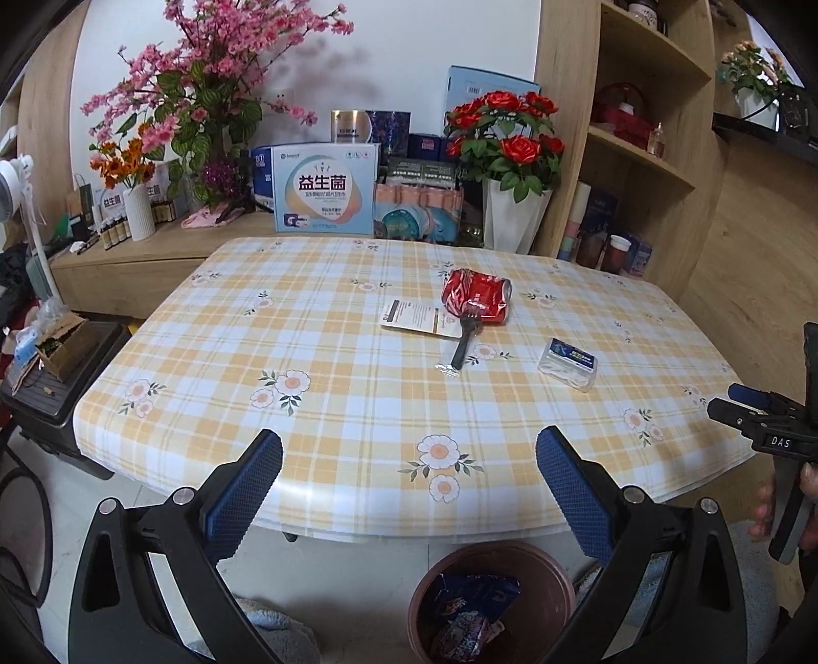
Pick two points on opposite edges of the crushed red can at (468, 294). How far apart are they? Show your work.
True size ≈ 9.6 cm
Edge pixels: (443, 289), (508, 302)
Size in the image = √((508 - 443)² + (302 - 289)²) = 66 px
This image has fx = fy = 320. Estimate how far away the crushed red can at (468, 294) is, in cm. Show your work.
Distance from the camera = focal length × true size / size in the image = 320 × 9.6 / 66 = 46.5 cm
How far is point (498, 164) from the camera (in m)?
0.579
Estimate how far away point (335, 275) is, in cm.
53.5
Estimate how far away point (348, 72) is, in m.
0.716
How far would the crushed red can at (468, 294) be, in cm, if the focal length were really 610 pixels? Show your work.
Distance from the camera = focal length × true size / size in the image = 610 × 9.6 / 66 = 88.7 cm
